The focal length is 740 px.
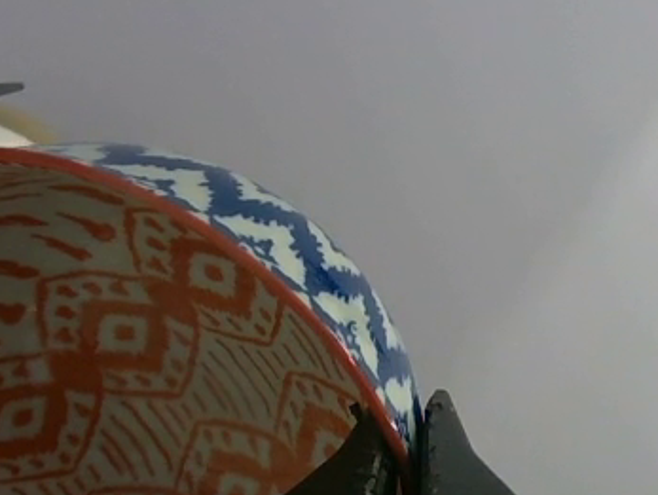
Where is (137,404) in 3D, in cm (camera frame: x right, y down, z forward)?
(-4.5, 3.8, 18.3)

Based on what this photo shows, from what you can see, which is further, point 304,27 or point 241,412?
point 304,27

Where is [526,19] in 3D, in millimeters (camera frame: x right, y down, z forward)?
(208, -239, 777)

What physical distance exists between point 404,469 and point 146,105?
2.096 ft

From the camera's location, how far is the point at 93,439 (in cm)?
18.4

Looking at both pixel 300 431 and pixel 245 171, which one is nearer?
pixel 300 431

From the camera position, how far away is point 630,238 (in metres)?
0.866

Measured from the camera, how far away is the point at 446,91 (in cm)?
77.2

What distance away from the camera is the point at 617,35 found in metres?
0.807

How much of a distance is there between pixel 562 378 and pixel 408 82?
40.7 cm

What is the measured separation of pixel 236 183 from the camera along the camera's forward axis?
5.18 inches

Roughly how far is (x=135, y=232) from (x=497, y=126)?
0.679 metres

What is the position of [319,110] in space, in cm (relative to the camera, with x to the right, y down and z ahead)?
(-0.7, -13.1, 74.5)

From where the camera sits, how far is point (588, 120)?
2.684 ft

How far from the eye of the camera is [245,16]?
71.1cm

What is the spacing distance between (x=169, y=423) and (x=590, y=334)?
31.04 inches

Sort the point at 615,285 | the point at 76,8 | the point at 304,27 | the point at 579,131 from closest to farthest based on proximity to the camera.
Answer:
the point at 76,8, the point at 304,27, the point at 579,131, the point at 615,285

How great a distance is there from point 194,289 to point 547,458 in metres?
0.839

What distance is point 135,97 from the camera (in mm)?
705

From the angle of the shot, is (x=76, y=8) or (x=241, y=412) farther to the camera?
(x=76, y=8)

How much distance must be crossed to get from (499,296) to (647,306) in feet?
0.715

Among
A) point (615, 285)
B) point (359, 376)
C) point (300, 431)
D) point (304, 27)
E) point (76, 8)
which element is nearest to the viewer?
point (359, 376)

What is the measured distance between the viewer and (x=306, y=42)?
2.392 ft
